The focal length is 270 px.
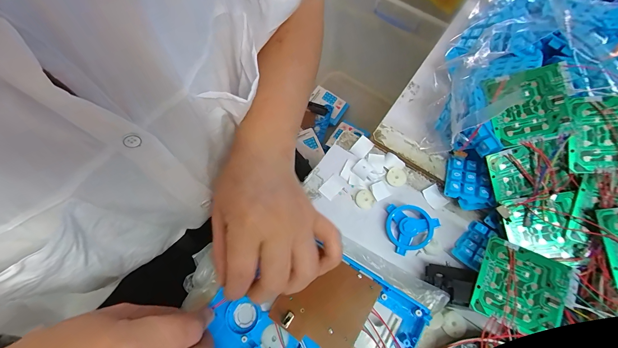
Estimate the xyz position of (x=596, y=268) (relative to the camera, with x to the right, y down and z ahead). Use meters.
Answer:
(0.264, 0.086, 0.246)

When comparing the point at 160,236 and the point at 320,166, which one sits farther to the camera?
the point at 320,166

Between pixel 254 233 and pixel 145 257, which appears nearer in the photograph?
pixel 254 233

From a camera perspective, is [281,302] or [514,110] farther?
[514,110]

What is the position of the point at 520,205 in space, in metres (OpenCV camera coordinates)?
(0.215, 0.032, 0.273)

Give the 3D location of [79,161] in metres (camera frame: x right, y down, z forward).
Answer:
(-0.146, -0.008, 0.171)

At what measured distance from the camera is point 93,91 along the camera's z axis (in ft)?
0.564

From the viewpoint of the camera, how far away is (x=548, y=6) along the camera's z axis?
1.002 feet

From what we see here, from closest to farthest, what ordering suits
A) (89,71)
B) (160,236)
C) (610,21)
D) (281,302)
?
(89,71) < (281,302) < (160,236) < (610,21)

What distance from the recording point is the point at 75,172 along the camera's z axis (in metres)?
0.170

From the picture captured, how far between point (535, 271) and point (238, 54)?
0.341 meters

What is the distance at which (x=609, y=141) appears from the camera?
0.822 feet

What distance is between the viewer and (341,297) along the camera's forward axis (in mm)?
236

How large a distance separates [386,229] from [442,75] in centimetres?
20.6

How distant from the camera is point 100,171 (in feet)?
0.599

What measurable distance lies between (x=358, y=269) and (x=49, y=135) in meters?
0.240

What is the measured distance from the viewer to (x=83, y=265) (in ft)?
0.661

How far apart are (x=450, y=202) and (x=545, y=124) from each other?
119 millimetres

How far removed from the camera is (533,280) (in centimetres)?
24.3

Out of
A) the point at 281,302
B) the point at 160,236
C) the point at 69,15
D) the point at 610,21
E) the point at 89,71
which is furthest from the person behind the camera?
the point at 610,21

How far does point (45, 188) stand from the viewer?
0.160 m

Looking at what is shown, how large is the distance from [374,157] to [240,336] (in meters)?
0.240

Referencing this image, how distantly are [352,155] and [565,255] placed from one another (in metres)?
0.233
